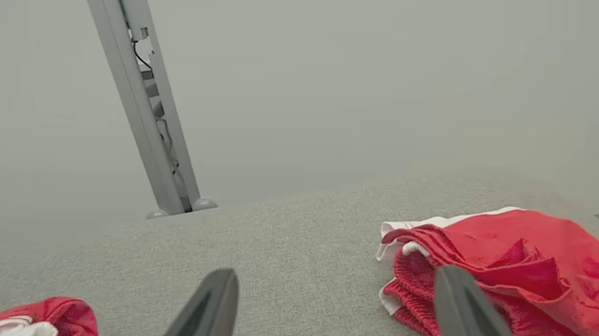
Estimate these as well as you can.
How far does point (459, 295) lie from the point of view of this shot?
9.0 centimetres
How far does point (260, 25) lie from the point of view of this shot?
71.8 centimetres
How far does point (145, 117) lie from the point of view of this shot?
74.3 centimetres
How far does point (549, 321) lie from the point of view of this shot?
19.8 centimetres
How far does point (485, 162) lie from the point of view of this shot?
84.0 centimetres
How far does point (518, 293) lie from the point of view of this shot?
20.1 centimetres
